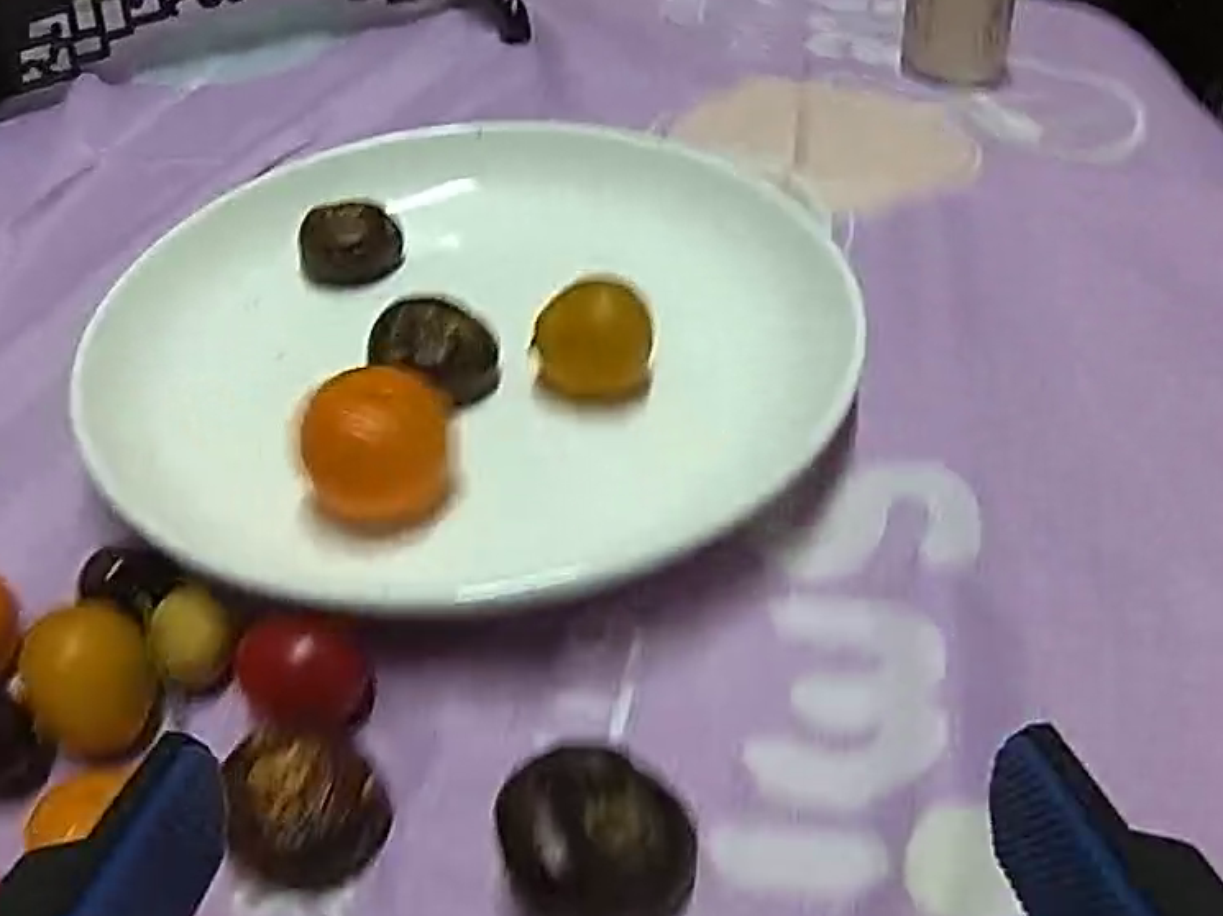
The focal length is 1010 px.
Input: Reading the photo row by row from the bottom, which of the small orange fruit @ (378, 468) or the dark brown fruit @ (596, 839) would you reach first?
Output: the dark brown fruit
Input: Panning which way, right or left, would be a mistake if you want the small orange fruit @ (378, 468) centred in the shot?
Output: right
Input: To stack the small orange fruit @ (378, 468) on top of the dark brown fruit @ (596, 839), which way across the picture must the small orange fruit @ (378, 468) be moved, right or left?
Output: right
